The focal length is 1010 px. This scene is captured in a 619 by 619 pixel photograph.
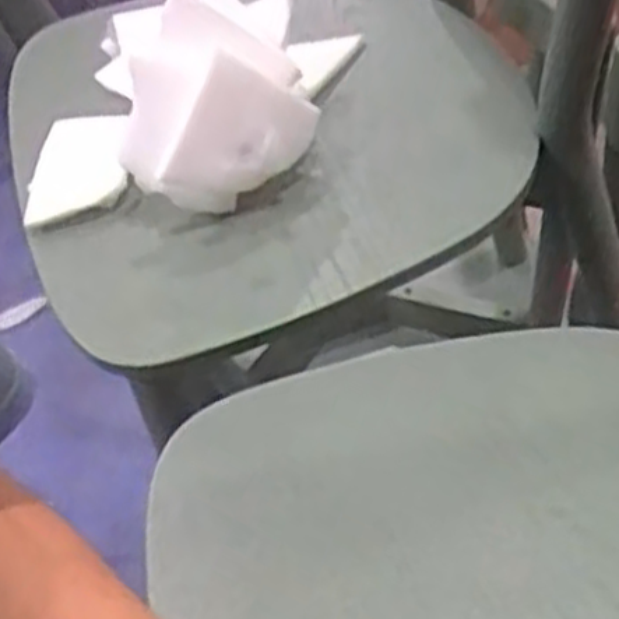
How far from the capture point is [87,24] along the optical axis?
920 mm

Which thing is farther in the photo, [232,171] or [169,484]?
[232,171]

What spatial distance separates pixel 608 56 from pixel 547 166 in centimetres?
16.7

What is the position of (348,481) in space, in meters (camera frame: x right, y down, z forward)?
(0.024, 0.104, 0.604)

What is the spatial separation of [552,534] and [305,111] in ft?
1.264

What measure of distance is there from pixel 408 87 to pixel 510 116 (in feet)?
0.429

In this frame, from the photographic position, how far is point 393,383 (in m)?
0.642

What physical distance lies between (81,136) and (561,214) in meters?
0.423

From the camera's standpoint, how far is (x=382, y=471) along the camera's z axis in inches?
23.86

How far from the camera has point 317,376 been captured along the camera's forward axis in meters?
0.643

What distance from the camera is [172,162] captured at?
0.770 metres

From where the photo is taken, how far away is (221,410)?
0.641m

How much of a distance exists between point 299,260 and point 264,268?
27 millimetres

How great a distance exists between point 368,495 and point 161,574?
0.419 feet

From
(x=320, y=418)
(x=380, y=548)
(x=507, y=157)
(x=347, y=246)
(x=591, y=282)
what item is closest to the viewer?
(x=380, y=548)

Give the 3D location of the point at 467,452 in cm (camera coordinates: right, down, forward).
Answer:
(9.7, 8.7, 60.8)

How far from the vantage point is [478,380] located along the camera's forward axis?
0.633 meters

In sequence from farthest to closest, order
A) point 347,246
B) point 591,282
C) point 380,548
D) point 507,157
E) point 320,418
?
point 591,282 > point 507,157 > point 347,246 > point 320,418 > point 380,548

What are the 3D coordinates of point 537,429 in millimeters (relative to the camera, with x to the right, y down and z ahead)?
(140, 74, 607)

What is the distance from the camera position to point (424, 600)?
21.66 inches

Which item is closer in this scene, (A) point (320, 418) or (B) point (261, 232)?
(A) point (320, 418)

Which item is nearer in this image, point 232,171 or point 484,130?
point 232,171

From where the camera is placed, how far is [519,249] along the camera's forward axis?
1.315 metres
